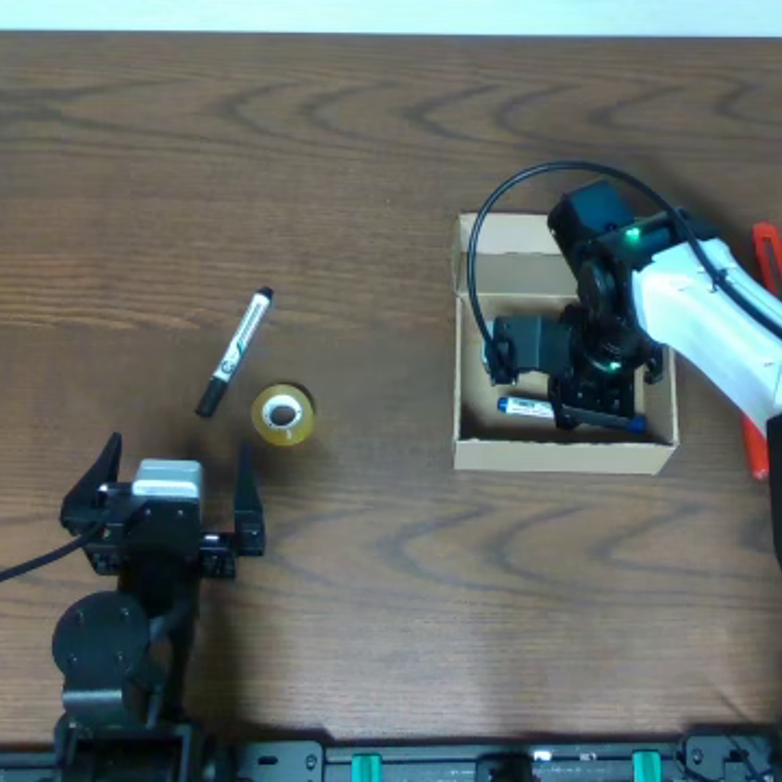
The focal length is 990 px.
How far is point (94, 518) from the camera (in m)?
0.69
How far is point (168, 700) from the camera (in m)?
0.65
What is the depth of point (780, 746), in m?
0.73
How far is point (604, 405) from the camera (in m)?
0.81
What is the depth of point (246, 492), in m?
0.73
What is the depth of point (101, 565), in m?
0.72
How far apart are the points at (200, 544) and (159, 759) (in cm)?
14.3
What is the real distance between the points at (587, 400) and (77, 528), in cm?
40.0
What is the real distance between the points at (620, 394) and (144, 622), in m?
0.41
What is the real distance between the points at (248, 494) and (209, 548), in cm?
5.1
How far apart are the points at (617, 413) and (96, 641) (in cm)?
42.7
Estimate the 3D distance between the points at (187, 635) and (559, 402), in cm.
33.1
